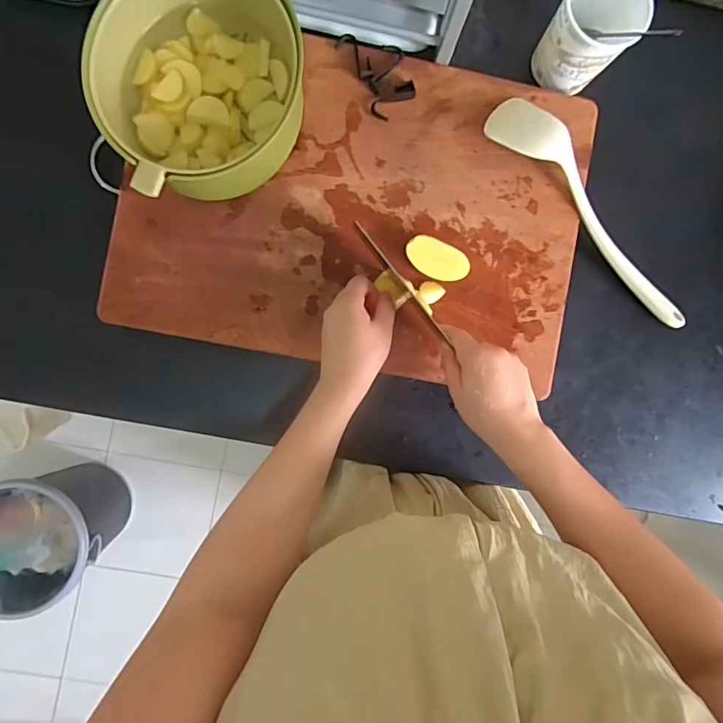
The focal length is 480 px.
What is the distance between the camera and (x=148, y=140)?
467 millimetres

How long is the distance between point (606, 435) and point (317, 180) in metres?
0.442

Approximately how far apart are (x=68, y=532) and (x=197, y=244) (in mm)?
815

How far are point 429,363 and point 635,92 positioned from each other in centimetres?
43.1

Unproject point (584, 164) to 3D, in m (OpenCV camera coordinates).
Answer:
(0.247, -0.218, 0.519)

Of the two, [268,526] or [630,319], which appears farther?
[630,319]

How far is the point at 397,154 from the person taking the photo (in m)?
0.517

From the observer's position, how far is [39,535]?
0.994 meters

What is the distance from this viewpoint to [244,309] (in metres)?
0.512

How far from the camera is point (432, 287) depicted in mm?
515

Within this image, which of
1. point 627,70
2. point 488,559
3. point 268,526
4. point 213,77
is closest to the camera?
point 488,559

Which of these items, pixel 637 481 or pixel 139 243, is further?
pixel 637 481

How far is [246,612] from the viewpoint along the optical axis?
326mm

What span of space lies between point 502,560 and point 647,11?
52.6 cm

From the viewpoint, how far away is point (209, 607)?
31.8 centimetres

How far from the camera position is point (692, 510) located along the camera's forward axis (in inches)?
22.37

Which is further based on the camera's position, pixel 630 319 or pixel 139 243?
pixel 630 319

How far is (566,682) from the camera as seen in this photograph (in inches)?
8.74

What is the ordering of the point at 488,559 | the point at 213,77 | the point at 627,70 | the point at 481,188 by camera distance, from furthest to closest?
the point at 627,70 > the point at 481,188 > the point at 213,77 > the point at 488,559

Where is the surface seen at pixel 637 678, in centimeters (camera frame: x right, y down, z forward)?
(13.1, 15.0, 22.7)

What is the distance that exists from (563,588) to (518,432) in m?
0.136

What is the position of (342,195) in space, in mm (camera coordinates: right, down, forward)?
(-20, -180, 516)

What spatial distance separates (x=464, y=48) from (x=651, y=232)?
0.319 m
